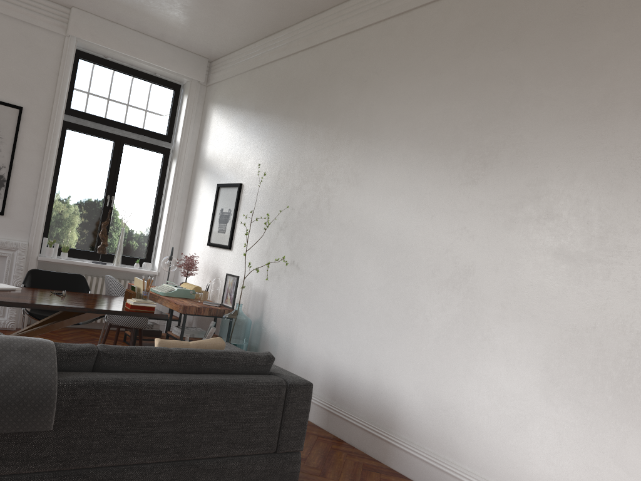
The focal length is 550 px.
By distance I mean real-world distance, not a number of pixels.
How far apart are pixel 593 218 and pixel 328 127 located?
113 inches

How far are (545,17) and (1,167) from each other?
6053 mm

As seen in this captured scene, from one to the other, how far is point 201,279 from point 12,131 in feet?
9.35

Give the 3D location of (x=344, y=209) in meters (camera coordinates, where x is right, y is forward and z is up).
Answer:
(0.22, 5.05, 0.39)

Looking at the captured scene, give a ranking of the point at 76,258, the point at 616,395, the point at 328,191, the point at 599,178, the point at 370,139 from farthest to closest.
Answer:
the point at 76,258 → the point at 328,191 → the point at 370,139 → the point at 599,178 → the point at 616,395

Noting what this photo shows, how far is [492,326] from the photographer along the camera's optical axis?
363 centimetres

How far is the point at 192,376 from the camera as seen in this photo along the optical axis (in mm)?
3167

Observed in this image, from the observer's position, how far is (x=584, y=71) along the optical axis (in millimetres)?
3372

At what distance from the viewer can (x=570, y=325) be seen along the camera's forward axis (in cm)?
321

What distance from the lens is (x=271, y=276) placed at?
5874 millimetres

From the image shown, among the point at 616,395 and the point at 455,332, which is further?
the point at 455,332

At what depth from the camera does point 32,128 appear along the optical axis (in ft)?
22.2

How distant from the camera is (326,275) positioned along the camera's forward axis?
512 centimetres

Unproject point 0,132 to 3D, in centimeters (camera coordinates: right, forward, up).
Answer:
(-378, 655, 142)

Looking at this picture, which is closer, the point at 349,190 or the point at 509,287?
the point at 509,287

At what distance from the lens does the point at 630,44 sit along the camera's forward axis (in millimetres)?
3173

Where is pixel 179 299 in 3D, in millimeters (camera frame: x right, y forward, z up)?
(-1564, 6179, -524)

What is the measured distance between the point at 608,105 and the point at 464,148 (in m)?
1.03

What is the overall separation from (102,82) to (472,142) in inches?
217

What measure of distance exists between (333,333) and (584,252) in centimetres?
232

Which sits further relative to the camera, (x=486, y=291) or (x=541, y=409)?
(x=486, y=291)

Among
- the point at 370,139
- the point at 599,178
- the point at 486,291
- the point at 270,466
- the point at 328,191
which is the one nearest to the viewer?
the point at 599,178

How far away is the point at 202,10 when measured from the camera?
6.26 m
